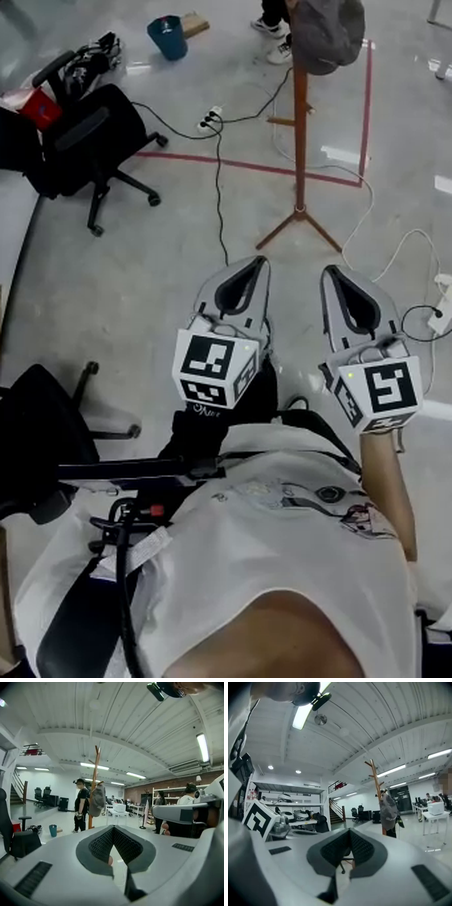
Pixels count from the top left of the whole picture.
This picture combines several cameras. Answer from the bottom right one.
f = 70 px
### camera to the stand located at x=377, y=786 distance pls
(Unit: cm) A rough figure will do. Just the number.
52

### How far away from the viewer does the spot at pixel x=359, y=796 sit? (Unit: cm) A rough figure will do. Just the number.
538

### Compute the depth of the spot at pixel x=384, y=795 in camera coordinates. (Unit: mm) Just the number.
406

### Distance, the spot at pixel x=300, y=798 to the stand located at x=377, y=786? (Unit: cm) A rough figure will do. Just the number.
807

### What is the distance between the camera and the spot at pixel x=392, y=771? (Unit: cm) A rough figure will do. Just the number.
196

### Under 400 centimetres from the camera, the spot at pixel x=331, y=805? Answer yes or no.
no

